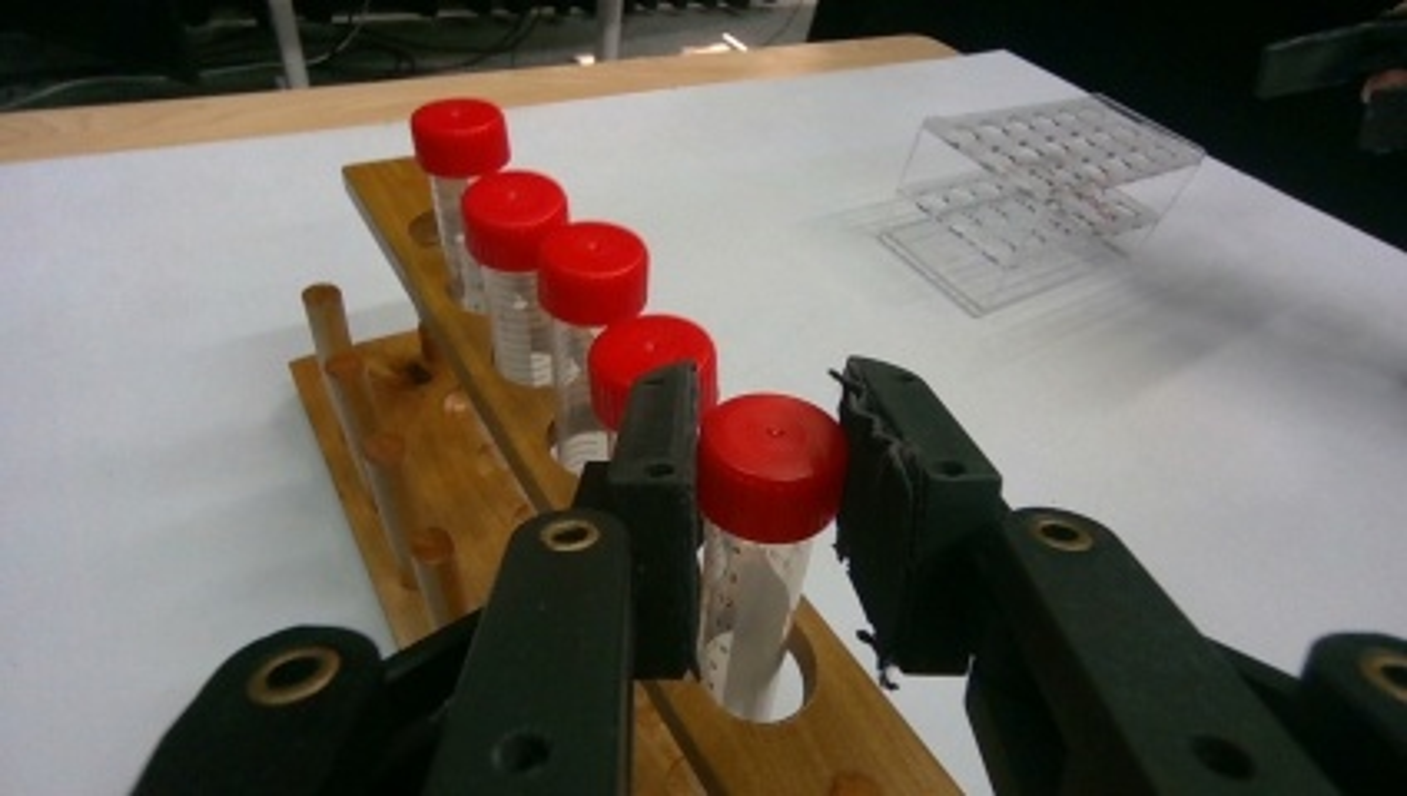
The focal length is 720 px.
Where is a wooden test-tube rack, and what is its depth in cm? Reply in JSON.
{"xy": [462, 472], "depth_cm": 23.6}
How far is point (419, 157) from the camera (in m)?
0.161
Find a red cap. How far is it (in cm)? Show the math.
Position in the image: (768, 439)
Opposite edges: (771, 396), (771, 542)
Apparent size = 542 - 396 = 146 px
Physical size ≈ 2.0 cm
Depth = focal length · physical size / apparent size = 720 · 2.0 / 146 = 9.9 cm
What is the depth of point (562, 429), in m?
0.149
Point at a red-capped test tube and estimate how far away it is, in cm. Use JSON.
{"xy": [456, 124], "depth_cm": 15.8}
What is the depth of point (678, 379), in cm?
9.2
